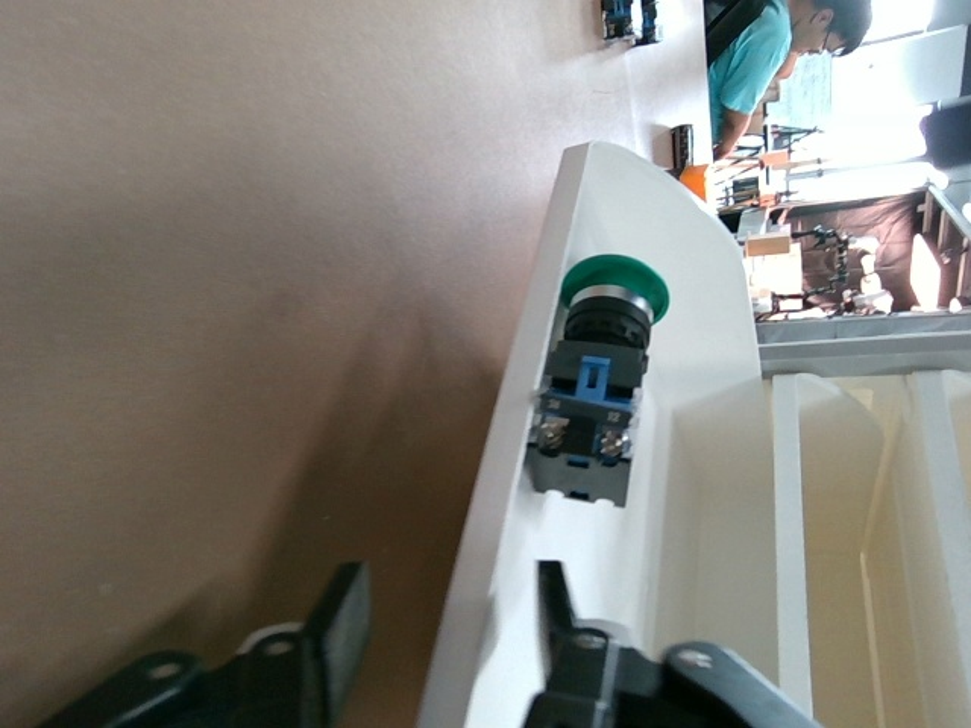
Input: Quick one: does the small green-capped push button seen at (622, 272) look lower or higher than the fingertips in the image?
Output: higher
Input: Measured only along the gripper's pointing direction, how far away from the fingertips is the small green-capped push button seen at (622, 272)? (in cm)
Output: 5.3
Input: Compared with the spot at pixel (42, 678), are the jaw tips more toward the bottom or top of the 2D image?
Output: top
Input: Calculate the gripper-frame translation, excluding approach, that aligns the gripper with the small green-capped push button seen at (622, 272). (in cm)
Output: right by 5.7, then up by 9.3
